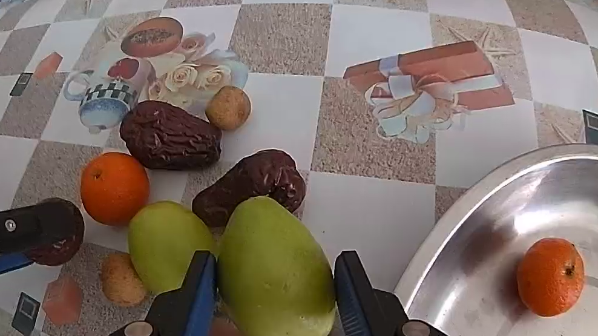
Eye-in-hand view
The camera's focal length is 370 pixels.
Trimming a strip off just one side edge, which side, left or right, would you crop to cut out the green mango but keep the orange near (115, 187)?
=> right
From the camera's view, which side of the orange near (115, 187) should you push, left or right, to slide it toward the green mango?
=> left
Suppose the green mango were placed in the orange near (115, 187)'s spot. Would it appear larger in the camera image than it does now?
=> no
